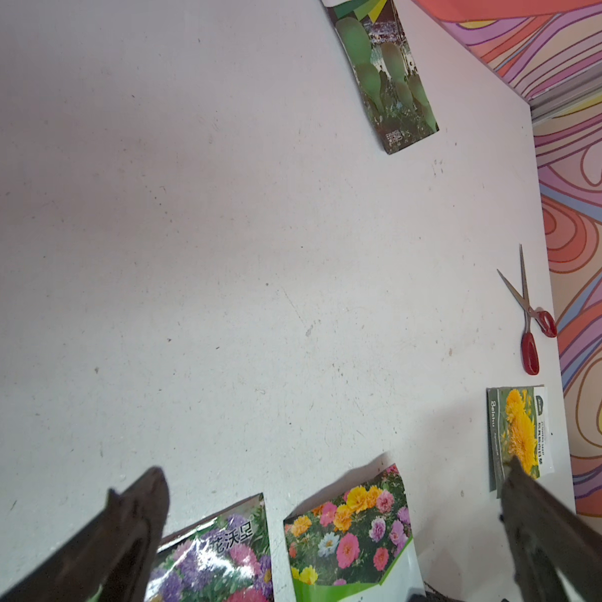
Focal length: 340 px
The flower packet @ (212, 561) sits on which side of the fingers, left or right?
Relative to the gripper, the flower packet @ (212, 561) is on the left.

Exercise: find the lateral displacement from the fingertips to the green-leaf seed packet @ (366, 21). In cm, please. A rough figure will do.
The left-right offset of the green-leaf seed packet @ (366, 21) with respect to the end effector is 4 cm to the right.

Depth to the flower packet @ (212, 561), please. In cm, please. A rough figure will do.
The camera sees the flower packet @ (212, 561) at a depth of 19 cm.

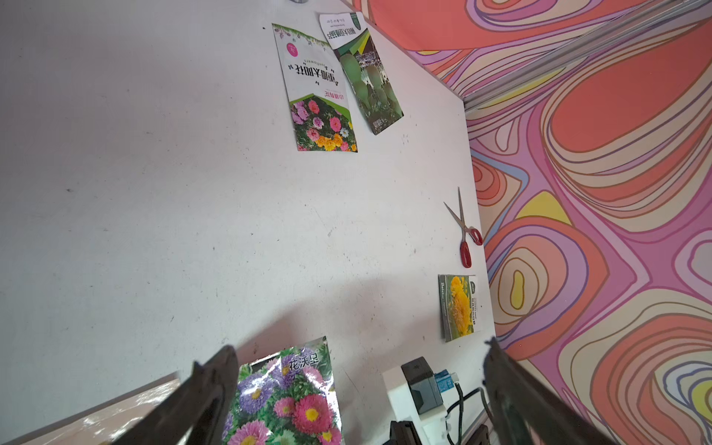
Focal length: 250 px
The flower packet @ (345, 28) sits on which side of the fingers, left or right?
Relative to the gripper, the flower packet @ (345, 28) is on the left.

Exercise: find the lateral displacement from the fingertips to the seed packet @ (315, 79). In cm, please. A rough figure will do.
The left-right offset of the seed packet @ (315, 79) with respect to the end effector is 6 cm to the left.

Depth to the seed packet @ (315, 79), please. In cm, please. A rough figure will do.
The camera sees the seed packet @ (315, 79) at a depth of 33 cm.

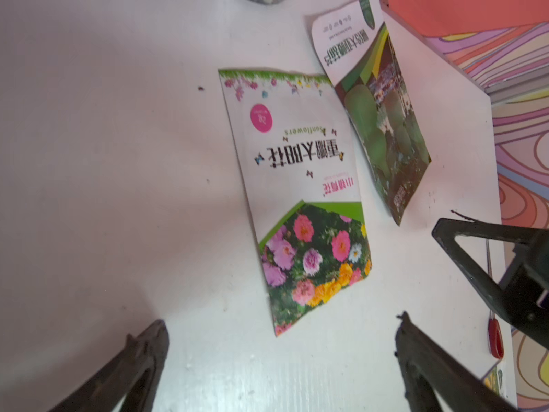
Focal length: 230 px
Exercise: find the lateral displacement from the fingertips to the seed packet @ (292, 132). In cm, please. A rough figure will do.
The left-right offset of the seed packet @ (292, 132) with respect to the end effector is 1 cm to the right.

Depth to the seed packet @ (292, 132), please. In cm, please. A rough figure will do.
The camera sees the seed packet @ (292, 132) at a depth of 16 cm.

